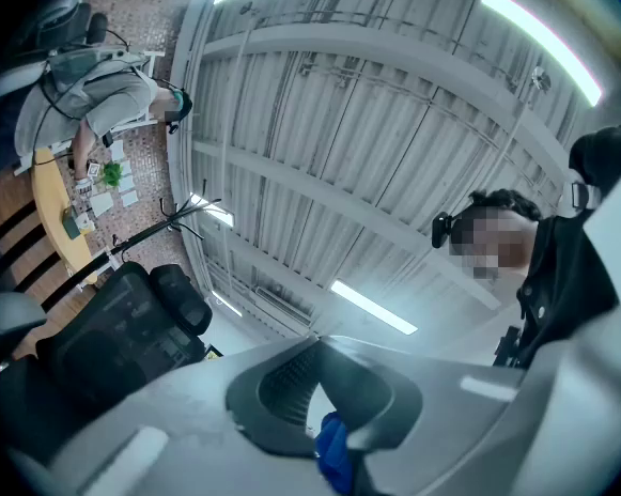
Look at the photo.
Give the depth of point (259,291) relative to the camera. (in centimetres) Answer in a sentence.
Point (259,291) has a depth from the camera of 329.6 centimetres.

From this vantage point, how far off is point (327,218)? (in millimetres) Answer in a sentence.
The range from the camera to point (327,218) is 2115 millimetres.

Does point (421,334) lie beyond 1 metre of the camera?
yes

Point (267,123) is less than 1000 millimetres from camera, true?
no

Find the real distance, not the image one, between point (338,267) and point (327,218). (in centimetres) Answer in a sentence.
A straight line from point (338,267) to point (327,218) would be 79.0 centimetres long.

